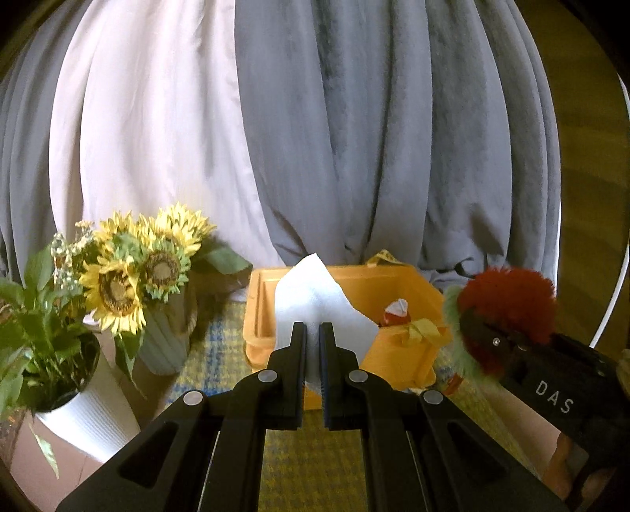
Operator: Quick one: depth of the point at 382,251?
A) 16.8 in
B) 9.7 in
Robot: A) 16.8 in
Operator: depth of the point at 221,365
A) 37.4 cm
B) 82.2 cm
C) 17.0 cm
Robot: A) 37.4 cm
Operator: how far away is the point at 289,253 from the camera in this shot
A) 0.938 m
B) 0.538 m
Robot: B) 0.538 m
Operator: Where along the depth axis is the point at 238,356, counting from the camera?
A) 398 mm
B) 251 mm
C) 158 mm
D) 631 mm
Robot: A) 398 mm
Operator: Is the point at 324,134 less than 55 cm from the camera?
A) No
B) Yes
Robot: B) Yes
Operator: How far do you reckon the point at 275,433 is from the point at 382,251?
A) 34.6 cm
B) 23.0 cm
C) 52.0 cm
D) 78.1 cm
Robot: A) 34.6 cm
